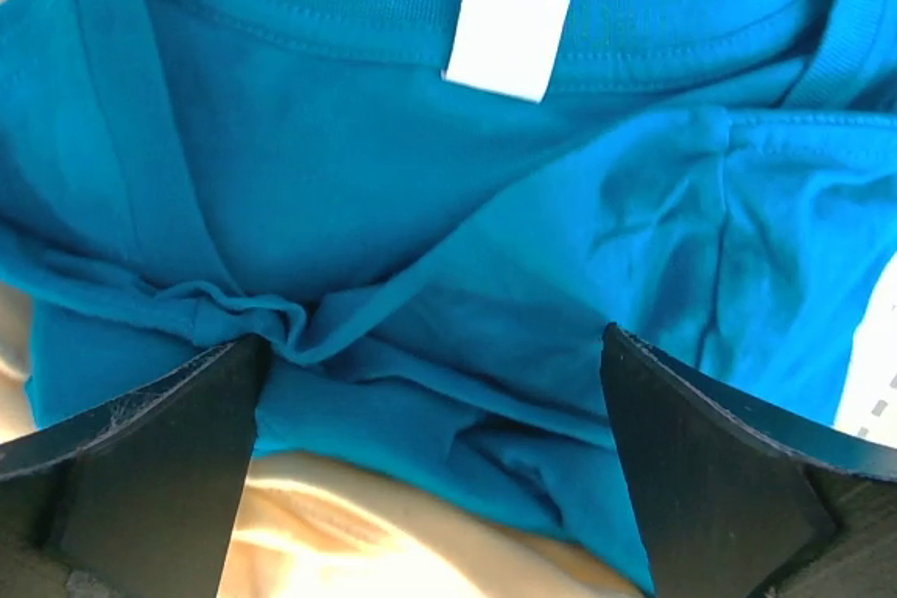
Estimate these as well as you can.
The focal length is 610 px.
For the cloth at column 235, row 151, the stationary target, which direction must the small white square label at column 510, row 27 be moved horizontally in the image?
left
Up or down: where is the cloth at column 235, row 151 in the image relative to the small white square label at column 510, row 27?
down
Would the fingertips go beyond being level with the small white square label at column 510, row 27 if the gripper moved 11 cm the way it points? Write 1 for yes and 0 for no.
1
